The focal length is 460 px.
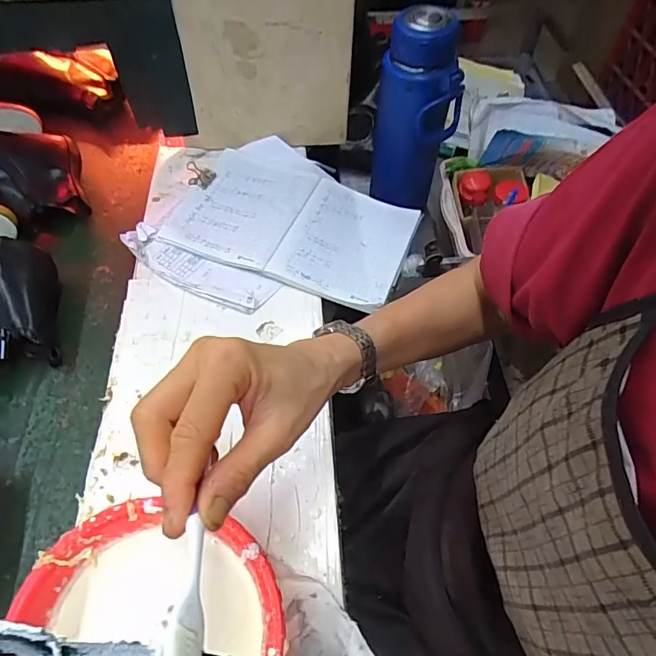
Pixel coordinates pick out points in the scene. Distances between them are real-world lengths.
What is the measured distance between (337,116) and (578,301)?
1.742ft

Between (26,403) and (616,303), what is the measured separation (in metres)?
0.570

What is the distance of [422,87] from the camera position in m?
0.608

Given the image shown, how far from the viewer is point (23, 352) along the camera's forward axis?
53.9cm

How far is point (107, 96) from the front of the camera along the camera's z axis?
0.816 m

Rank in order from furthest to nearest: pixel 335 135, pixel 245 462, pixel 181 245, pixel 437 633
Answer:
pixel 335 135 > pixel 181 245 > pixel 437 633 > pixel 245 462

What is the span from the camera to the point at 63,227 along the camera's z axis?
0.669 m

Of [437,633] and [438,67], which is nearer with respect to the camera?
[437,633]

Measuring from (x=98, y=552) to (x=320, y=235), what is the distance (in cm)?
44.7

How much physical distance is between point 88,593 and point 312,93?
665mm

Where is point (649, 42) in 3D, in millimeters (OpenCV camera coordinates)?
(1109, -980, 1717)

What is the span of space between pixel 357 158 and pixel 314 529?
2.199 ft

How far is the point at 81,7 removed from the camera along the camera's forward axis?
1.866ft

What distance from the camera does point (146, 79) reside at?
2.143 ft

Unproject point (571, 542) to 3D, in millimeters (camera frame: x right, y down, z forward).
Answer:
(117, 103, 221)

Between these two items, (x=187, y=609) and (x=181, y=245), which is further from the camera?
(x=181, y=245)

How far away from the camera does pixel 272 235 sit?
60.8 centimetres

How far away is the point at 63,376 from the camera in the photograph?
53.0 cm

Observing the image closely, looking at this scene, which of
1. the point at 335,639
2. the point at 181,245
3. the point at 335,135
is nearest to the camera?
the point at 335,639

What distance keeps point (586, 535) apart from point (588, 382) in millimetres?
71

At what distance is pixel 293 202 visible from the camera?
65.2 centimetres

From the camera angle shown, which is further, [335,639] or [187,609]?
[335,639]

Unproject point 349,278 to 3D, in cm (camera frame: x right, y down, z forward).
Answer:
(2.6, -6.1, 59.0)
